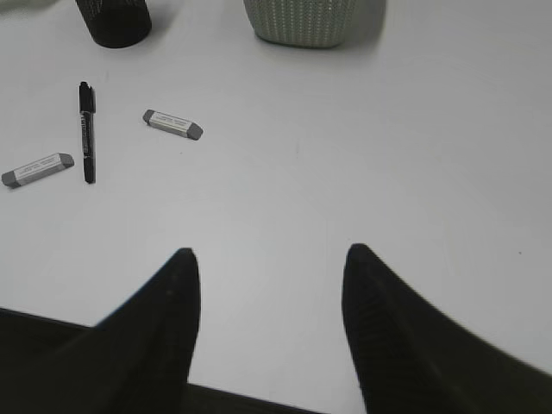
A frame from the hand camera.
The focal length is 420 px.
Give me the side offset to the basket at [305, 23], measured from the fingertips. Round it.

5cm right

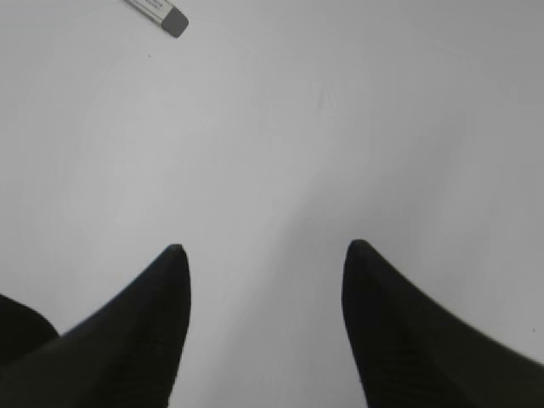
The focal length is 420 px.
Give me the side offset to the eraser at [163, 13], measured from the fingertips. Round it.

7cm left

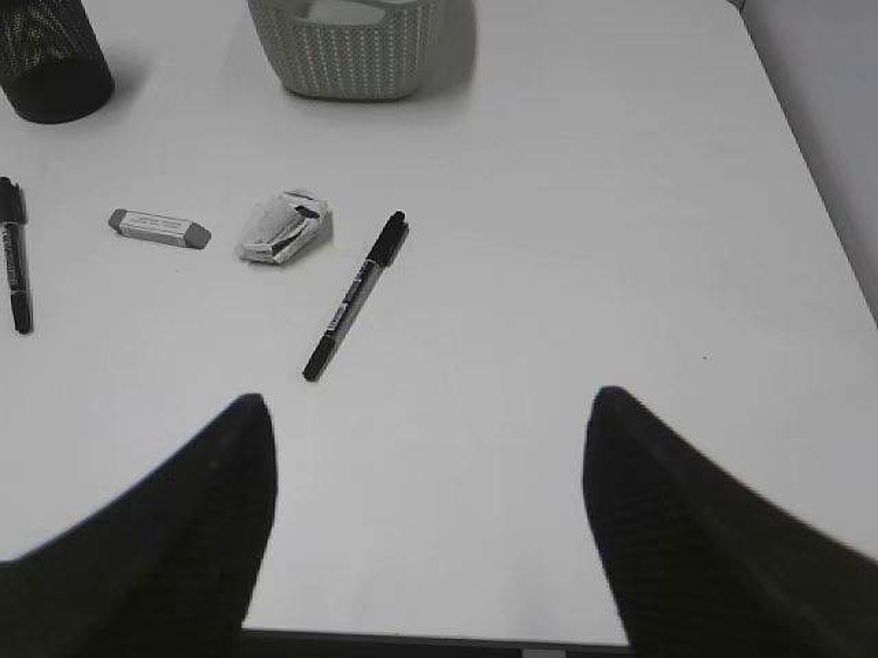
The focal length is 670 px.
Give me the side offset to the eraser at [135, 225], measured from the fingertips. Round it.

19cm left

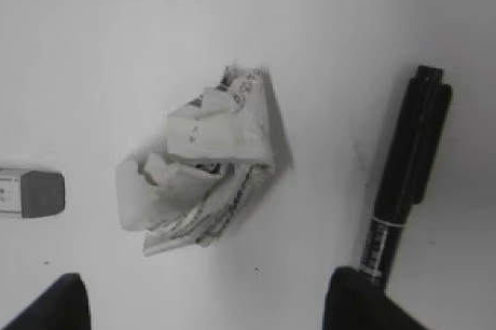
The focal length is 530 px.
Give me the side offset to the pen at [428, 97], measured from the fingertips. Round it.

7cm right

